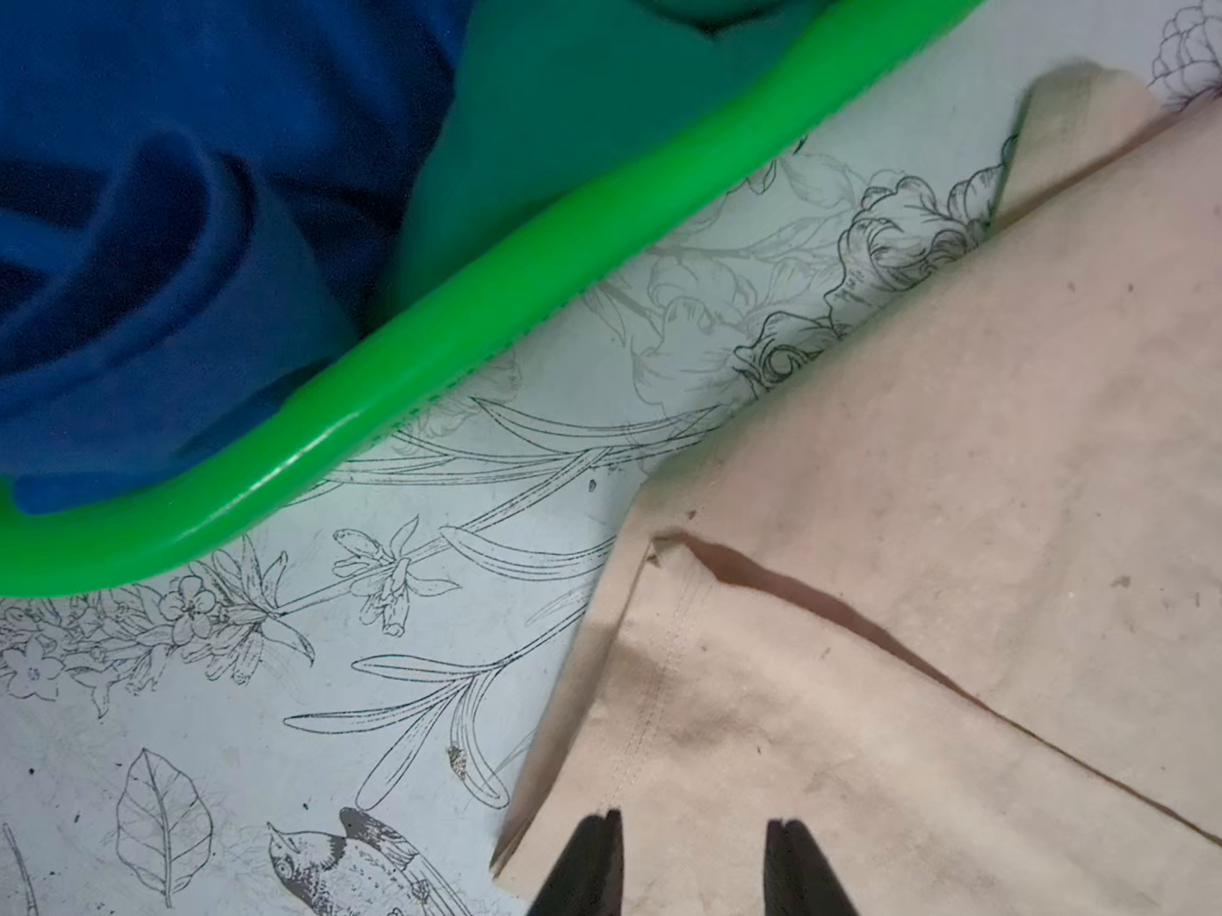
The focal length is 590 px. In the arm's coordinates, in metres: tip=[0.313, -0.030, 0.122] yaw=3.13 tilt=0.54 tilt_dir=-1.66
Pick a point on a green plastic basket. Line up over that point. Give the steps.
Green plastic basket: at (784, 104)
Going straight down, the gripper lands at: (683, 694)
Gap right in the picture ≈ 0.019 m
Gap up in the picture ≈ 0.128 m
Picture right, in the arm's axes = (cos(yaw), sin(yaw)) = (cos(3.13), sin(3.13)) = (-1.000, 0.012)
Picture up, in the arm's axes = (-sin(yaw), cos(yaw)) = (-0.012, -1.000)
Move = gap right × picture right + gap up × picture up = 0.019 × (-1.000, 0.012) + 0.128 × (-0.012, -1.000) = (-0.021, -0.128) m
Target = tip + move = (0.313, -0.030) + (-0.021, -0.128) = (0.292, -0.158) m
Length of the move = √((-0.021)² + (-0.128)²) = 0.130 m
Lined up already (within 0.02 m)? 0.130 ≥ 0.02, so no
